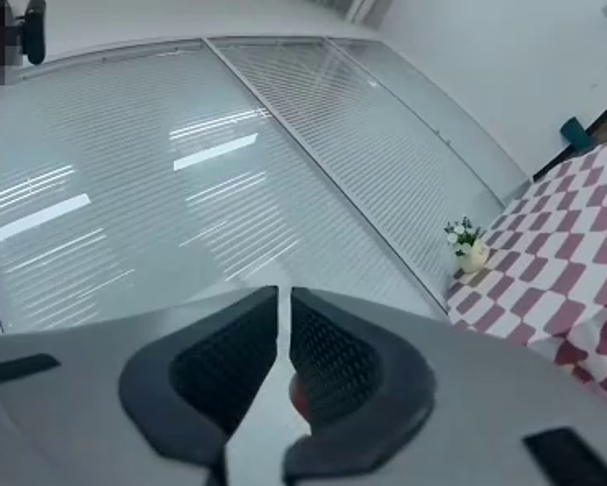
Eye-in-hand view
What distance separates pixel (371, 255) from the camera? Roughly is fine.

33 in.

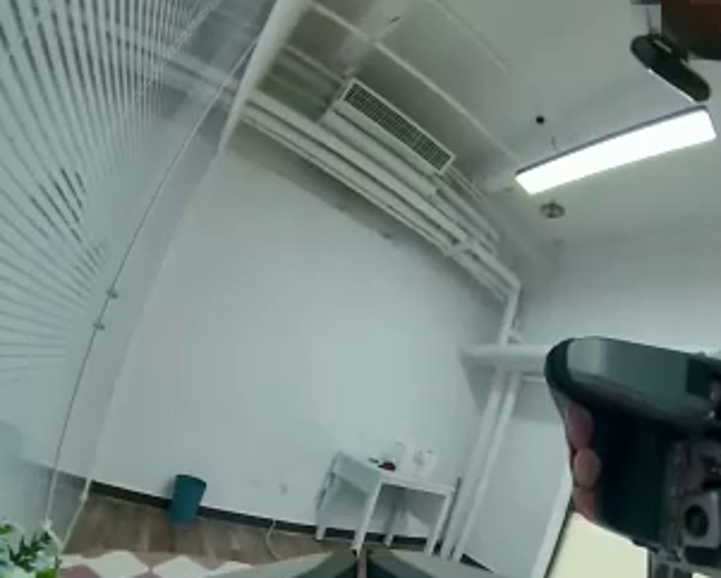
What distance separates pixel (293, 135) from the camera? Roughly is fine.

96 in.

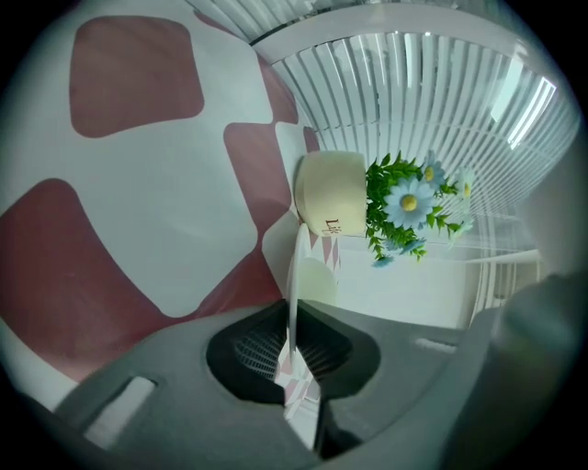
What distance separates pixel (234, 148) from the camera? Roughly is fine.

3 in.

